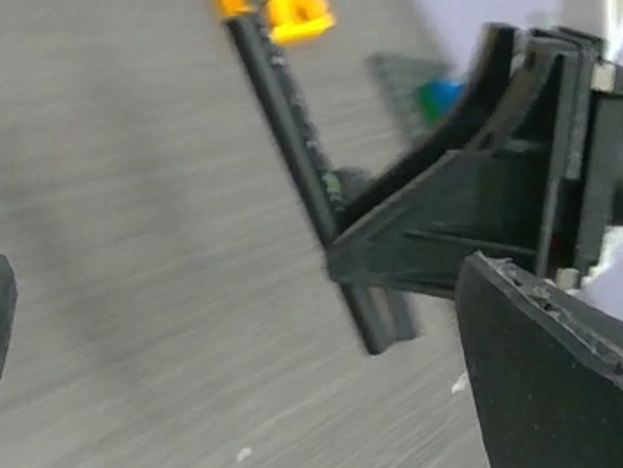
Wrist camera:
point x=438, y=264 to point x=179, y=205 straight line (millimetres): 270
Euclidean point x=480, y=11–point x=290, y=299 (millimetres): 517
farther from lens, point x=480, y=11 or point x=179, y=205: point x=480, y=11
